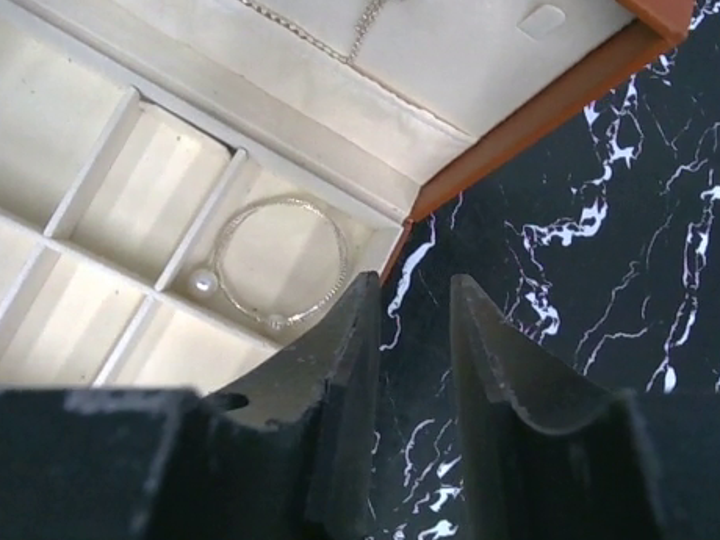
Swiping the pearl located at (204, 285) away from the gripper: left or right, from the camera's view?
left
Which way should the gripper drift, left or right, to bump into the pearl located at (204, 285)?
left
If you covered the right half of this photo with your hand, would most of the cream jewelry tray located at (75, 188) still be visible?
yes
